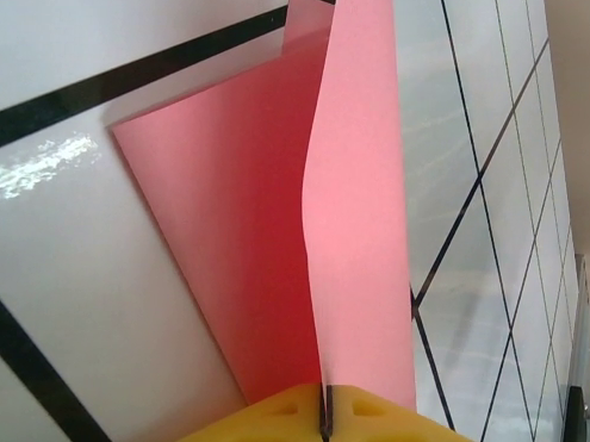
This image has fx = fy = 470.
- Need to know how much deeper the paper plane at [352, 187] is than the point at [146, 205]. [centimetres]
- ~2.8 centimetres
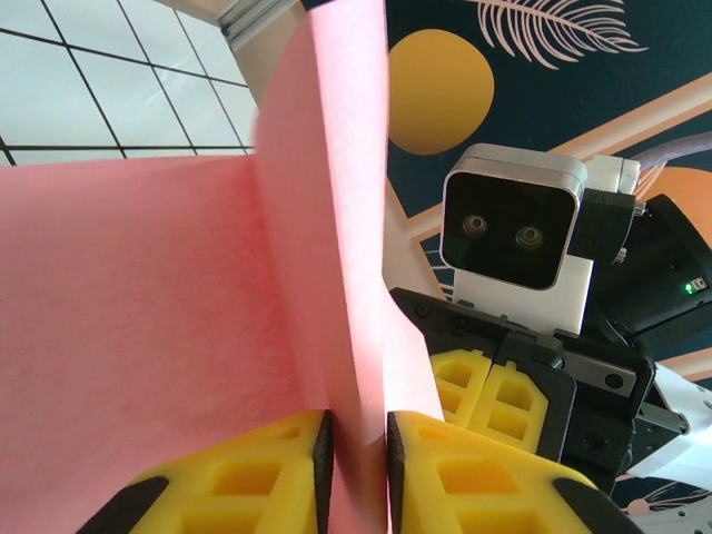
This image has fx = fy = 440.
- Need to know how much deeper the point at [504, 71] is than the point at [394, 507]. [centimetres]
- ~54.3 centimetres
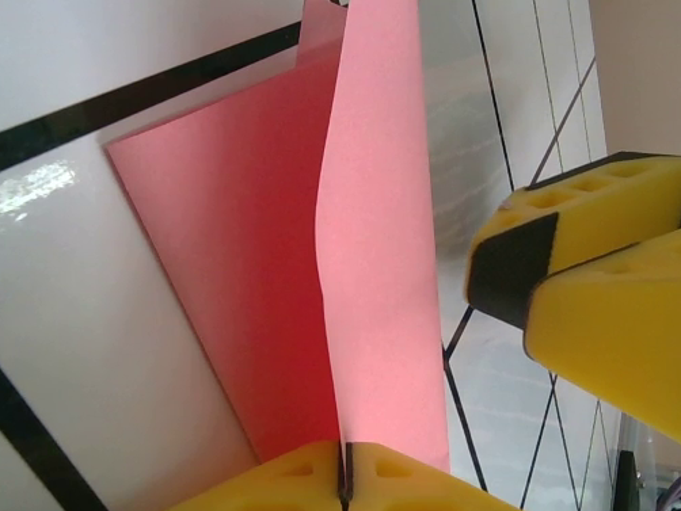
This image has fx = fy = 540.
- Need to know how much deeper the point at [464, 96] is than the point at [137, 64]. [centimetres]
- ~11.0 centimetres
